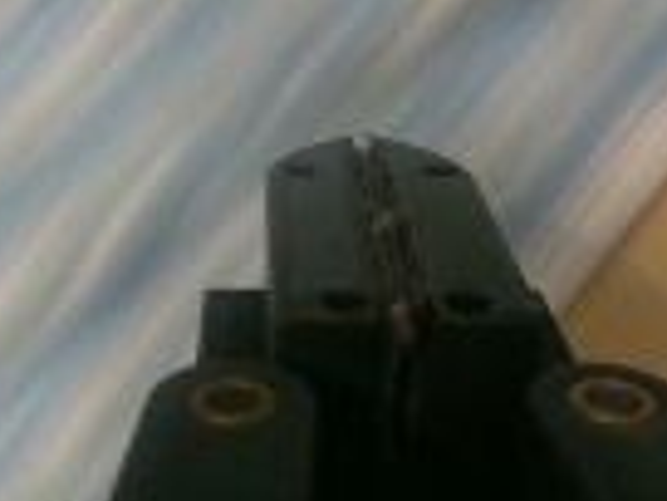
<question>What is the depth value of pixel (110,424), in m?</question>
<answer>About 0.134 metres.</answer>
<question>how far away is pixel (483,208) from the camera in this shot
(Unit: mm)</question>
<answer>About 93 millimetres.</answer>
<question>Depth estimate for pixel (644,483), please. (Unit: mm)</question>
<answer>About 66 millimetres.</answer>
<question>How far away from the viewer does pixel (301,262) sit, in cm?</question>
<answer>About 8.5 centimetres.</answer>
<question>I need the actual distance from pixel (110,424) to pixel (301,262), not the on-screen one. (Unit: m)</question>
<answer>About 0.059 metres.</answer>
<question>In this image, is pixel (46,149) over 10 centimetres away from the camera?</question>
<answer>Yes.</answer>
